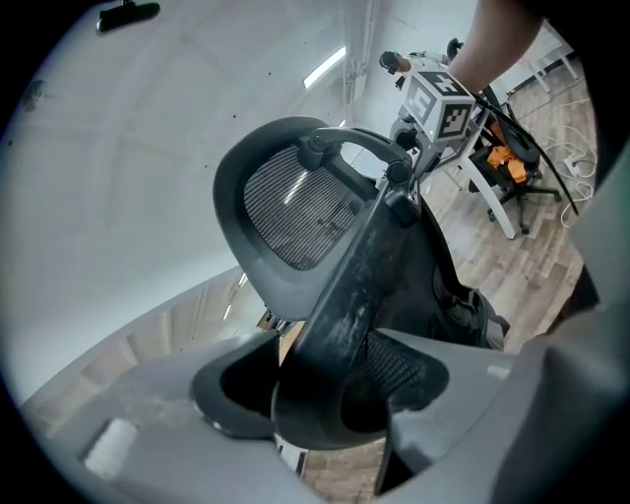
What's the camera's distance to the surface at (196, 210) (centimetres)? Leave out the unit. 243.1
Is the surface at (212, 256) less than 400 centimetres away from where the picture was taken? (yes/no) yes
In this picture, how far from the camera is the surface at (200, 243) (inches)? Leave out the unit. 96.6
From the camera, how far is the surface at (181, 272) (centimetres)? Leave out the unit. 175.6
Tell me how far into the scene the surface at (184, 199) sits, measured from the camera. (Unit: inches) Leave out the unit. 81.4
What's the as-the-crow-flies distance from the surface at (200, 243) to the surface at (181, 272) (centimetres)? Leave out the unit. 88.9
